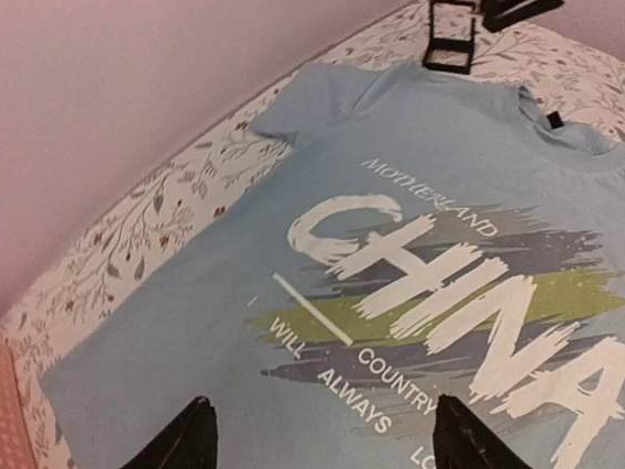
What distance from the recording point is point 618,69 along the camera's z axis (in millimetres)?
407

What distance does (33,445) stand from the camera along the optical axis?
0.276 meters

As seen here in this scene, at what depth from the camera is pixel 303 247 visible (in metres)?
0.346

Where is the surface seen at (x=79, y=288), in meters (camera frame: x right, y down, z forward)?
(-0.273, 0.065, 0.380)

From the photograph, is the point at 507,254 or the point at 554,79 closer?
the point at 507,254

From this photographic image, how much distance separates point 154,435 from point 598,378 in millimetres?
362

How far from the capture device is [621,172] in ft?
0.988

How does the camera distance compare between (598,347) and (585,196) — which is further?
(585,196)

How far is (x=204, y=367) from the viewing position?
0.298m

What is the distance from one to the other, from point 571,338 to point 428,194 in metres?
0.188

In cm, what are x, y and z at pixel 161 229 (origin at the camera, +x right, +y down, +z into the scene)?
(-17.1, -0.5, 40.2)

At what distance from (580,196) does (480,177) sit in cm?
10.8

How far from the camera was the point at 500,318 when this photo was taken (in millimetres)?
266

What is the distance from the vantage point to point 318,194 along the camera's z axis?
0.379 meters

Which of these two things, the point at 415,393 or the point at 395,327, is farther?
the point at 395,327

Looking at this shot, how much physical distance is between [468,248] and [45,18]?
1.598 feet

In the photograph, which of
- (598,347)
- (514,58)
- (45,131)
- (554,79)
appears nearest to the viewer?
(598,347)

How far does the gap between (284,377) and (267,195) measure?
0.629 ft

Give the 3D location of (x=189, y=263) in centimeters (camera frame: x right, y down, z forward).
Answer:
(-12.4, 3.0, 36.5)

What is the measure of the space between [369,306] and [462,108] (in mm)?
272

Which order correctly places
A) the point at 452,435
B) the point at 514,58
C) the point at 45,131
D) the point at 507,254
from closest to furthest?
the point at 452,435, the point at 507,254, the point at 45,131, the point at 514,58

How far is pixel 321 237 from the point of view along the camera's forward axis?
34.9cm

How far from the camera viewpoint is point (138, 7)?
0.351 m
